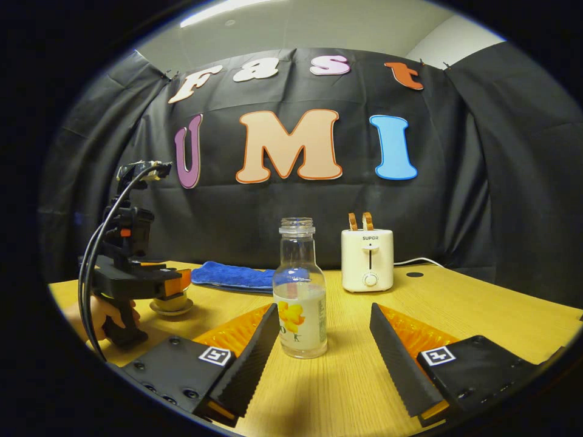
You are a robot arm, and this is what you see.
### Which of point 487,197 and point 166,212 is the camera farther from?
Point 166,212.

### Find out if point 269,96 is farther than 200 centimetres from the camera
Write 1 for yes and 0 for no.
0

### Can you see whether point 282,275 or point 162,225 is farther from the camera?
Point 162,225.

